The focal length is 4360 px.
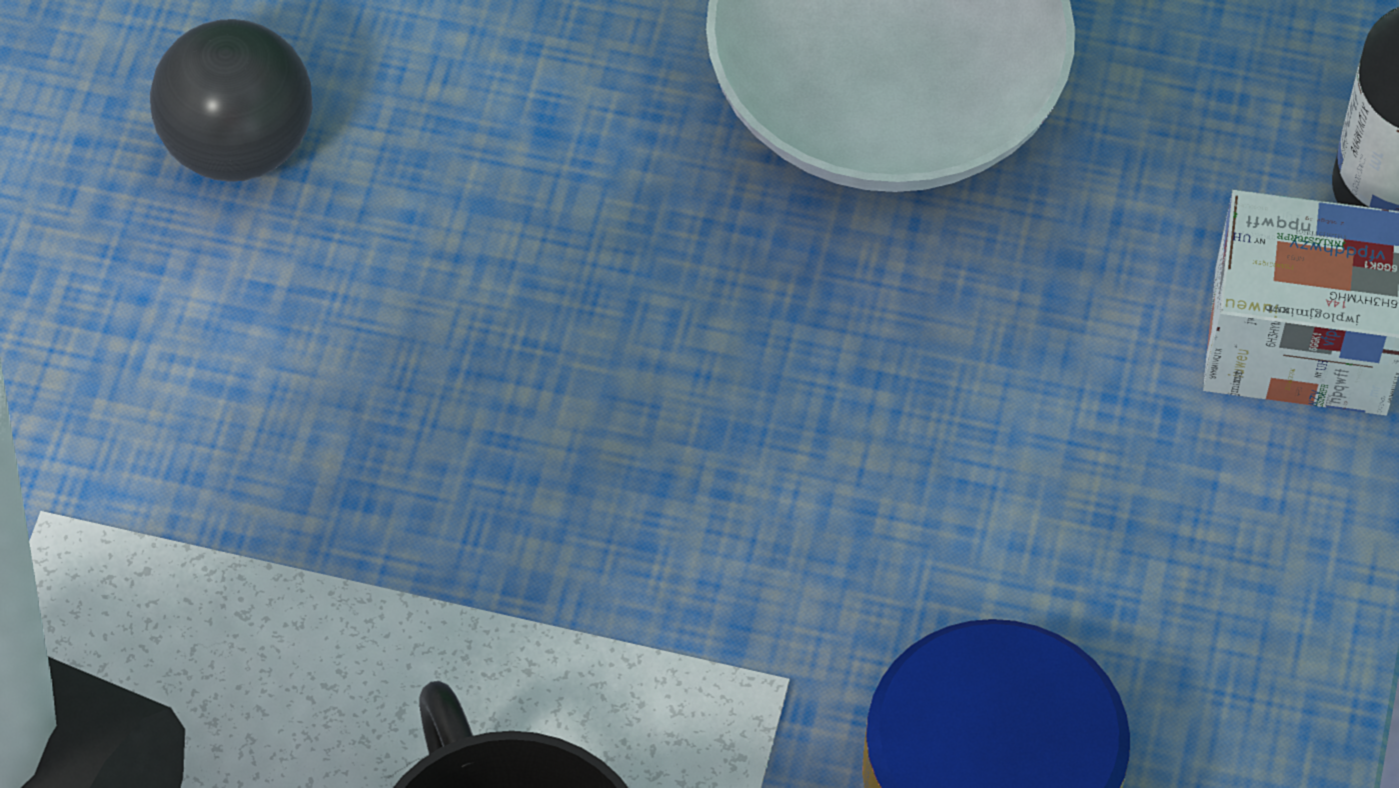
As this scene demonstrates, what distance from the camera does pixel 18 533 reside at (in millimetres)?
1172

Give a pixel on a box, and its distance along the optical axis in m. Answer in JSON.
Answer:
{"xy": [1306, 304], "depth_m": 1.467}

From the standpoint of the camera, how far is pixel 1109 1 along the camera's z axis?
5.231ft

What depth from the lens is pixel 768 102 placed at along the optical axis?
5.109 ft

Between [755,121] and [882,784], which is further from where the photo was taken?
[755,121]

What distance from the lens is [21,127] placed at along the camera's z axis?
61.32 inches

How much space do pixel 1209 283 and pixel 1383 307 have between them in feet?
0.273

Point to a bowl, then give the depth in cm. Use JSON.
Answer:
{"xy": [891, 82], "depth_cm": 156.9}

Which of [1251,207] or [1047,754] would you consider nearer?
[1047,754]

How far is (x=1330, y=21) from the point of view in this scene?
1591mm

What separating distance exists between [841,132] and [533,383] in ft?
0.491

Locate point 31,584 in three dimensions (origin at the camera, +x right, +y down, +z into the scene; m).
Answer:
(-0.183, 0.052, 1.198)

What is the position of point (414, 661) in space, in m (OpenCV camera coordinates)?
(-0.095, 0.089, 1.446)

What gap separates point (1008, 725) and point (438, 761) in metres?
0.191

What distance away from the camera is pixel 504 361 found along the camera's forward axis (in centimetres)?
151.0

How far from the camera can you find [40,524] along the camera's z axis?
1471 millimetres

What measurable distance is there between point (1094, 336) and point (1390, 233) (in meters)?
0.110

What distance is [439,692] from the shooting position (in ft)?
4.467

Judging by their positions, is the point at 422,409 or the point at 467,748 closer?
the point at 467,748
